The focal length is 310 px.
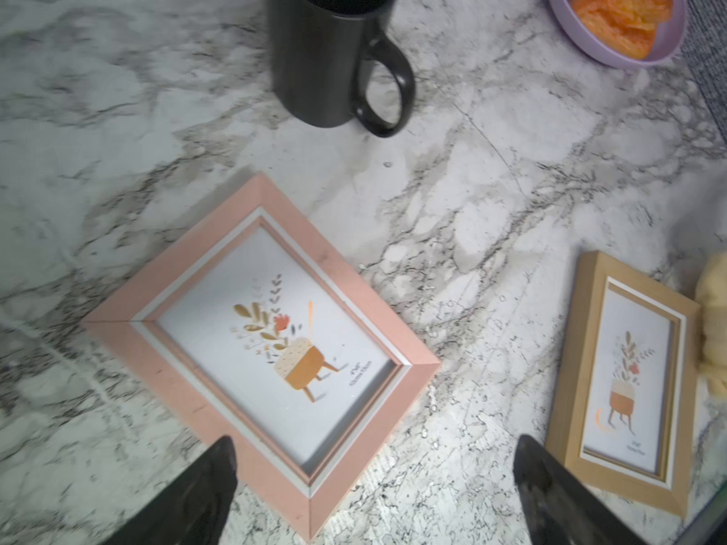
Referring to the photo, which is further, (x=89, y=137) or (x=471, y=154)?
(x=471, y=154)

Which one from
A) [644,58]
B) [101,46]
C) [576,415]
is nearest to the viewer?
[101,46]

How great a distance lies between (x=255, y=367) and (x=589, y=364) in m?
0.280

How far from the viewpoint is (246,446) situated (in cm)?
19.7

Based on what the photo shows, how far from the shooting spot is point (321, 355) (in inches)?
8.89

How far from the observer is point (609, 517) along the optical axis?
64mm

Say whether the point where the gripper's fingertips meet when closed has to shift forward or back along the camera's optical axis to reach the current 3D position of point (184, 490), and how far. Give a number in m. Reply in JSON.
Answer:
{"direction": "back", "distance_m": 0.024}

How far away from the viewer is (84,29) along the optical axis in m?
0.223

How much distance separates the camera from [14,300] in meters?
0.192

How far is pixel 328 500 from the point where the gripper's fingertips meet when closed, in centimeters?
14.1

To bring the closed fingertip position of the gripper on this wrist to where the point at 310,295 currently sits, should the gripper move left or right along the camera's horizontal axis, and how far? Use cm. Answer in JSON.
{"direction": "left", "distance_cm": 4.1}

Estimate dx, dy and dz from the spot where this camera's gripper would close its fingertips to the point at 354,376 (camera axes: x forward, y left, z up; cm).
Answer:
(13.5, 0.8, -2.2)

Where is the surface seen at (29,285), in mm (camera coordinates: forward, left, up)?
(195, 210, -8)

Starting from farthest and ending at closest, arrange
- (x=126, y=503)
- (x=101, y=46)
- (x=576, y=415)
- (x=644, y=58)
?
(x=644, y=58)
(x=576, y=415)
(x=101, y=46)
(x=126, y=503)

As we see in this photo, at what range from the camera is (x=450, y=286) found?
265mm

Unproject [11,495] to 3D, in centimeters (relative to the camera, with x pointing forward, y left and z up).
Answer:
(17.9, 20.5, -12.1)

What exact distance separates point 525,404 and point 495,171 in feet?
0.664

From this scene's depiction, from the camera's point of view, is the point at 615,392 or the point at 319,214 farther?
the point at 615,392

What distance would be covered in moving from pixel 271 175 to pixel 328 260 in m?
0.080

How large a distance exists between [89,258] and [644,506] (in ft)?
1.685

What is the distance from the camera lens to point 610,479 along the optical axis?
266mm

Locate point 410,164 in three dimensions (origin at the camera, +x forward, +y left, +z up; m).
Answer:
(0.271, -0.042, 0.089)

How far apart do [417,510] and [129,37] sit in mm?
397

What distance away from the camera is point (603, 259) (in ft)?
0.932

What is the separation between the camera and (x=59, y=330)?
195mm

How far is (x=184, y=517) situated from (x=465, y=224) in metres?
0.263

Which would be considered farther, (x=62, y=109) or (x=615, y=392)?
(x=615, y=392)
